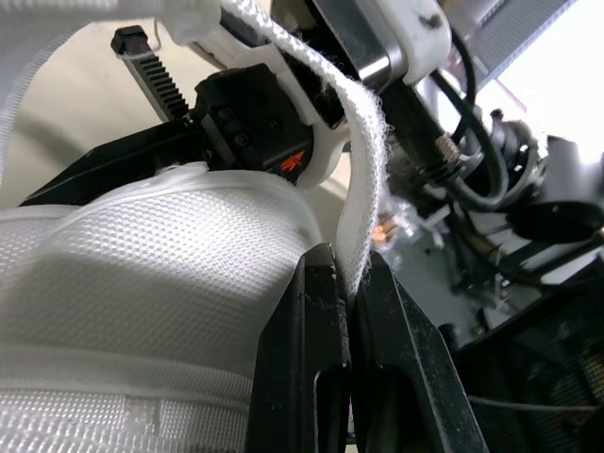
Operator: I'd like the distance from the camera to point (476, 341).
A: 54.8 cm B: 31.0 cm
Robot: A
Operator: How far is point (73, 428) from where the picture was taken?
A: 6.6 cm B: 9.6 cm C: 4.5 cm
Robot: A
Operator: I want the one farther from the camera, point (102, 204) or point (516, 124).
A: point (102, 204) B: point (516, 124)
Robot: B
Operator: Is point (380, 265) less than 4 cm away from where the picture was taken?
A: No B: Yes
Robot: A
Operator: Depth to point (402, 54), please.
A: 29.5 cm B: 9.0 cm C: 19.9 cm D: 13.4 cm
Robot: B
Operator: In three-dimensional space, how far apart are point (402, 54) and point (476, 341)?
A: 96.1 cm B: 55.5 cm C: 32.0 cm
Robot: B
Operator: What's the distance from my viewpoint to point (286, 193)?
A: 29.7 cm B: 48.2 cm C: 18.3 cm D: 11.3 cm
Robot: D
